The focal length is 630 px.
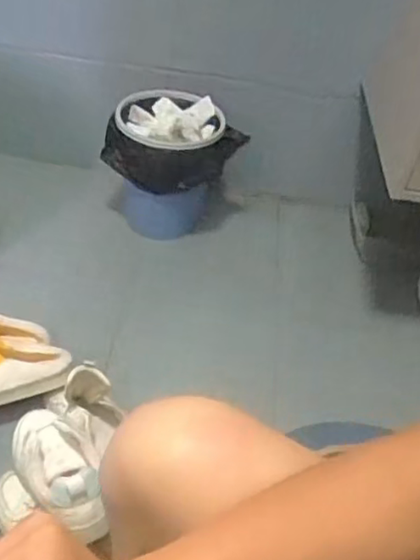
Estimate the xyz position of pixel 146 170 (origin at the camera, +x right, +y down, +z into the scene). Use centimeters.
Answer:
(-12.2, -20.6, 120.1)

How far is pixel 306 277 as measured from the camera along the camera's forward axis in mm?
1365

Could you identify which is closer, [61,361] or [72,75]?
[61,361]

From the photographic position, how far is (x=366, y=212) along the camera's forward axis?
127.7 cm

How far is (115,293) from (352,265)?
20.00 inches

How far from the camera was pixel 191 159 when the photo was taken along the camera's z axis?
1.182 meters

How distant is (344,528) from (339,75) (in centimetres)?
117.6

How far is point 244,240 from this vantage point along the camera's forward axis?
1.404 meters

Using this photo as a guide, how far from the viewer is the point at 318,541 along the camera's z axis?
33.9 centimetres

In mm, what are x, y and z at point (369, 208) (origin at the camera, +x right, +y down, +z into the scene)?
(309, -138, 1285)

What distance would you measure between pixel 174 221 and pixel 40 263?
29.3cm

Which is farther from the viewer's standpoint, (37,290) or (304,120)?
(304,120)

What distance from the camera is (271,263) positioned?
139.3cm

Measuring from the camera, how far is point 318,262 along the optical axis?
138.4cm

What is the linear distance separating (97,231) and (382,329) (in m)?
0.607

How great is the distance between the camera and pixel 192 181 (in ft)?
3.996

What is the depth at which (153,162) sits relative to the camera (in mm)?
1182

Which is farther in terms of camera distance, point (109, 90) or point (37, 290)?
point (109, 90)

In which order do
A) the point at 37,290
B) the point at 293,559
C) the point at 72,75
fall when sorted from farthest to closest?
the point at 72,75, the point at 37,290, the point at 293,559

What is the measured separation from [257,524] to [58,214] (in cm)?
101.7

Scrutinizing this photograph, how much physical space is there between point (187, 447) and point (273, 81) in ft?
3.401

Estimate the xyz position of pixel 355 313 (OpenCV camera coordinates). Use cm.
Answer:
(29.0, 7.0, 130.0)

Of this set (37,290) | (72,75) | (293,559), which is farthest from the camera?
(72,75)
